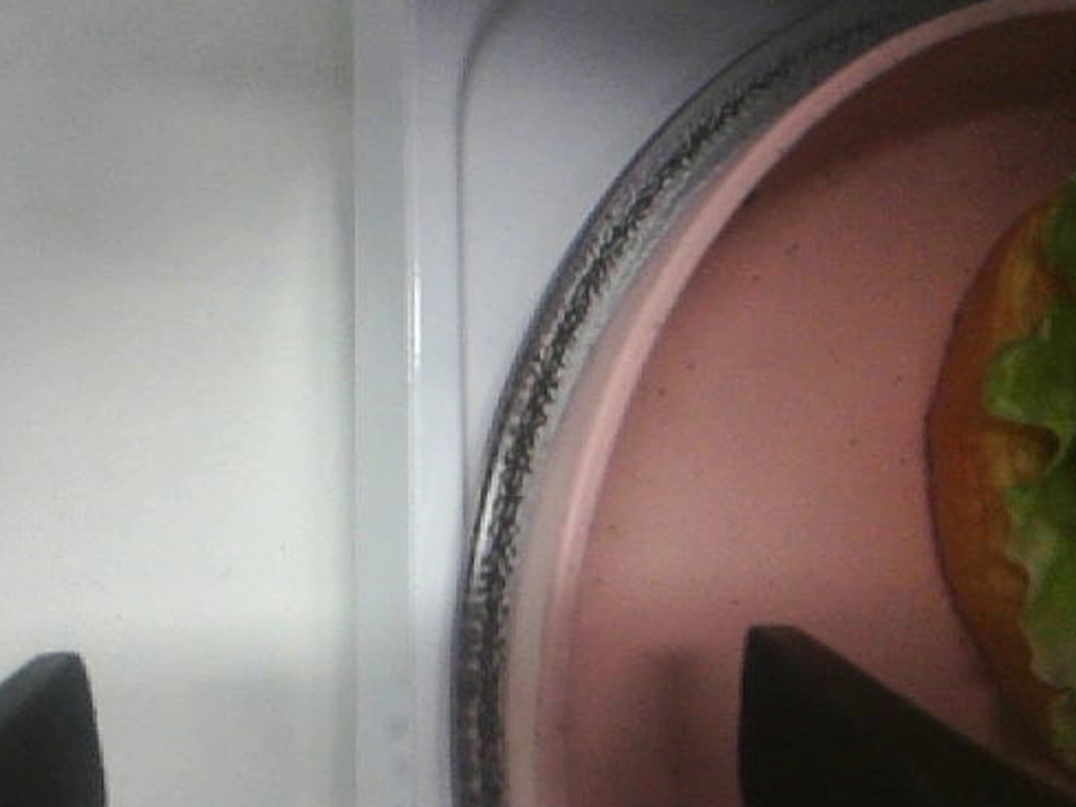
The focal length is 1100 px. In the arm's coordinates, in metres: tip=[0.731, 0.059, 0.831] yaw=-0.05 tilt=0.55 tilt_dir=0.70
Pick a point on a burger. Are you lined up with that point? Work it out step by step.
Burger: at (1017, 415)
Going straight down, the gripper lands at: (210, 610)
Offset right in the image ≈ 0.078 m
Offset up in the image ≈ 0.034 m
Image right, in the arm's axes = (cos(yaw), sin(yaw)) = (cos(-0.05), sin(-0.05)) = (0.999, -0.050)
Image up, in the arm's axes = (-sin(yaw), cos(yaw)) = (0.050, 0.999)
Move = offset right * image right + offset up * image up = 0.078 * (0.999, -0.050) + 0.034 * (0.050, 0.999) = (0.080, 0.030) m
Goal = tip + move = (0.731, 0.059) + (0.080, 0.030) = (0.811, 0.089) m
Length of the move = sqrt(0.080^2 + 0.030^2) = 0.085 m
Lined up (within 0.02 m)? 0.085 >= 0.02, so no
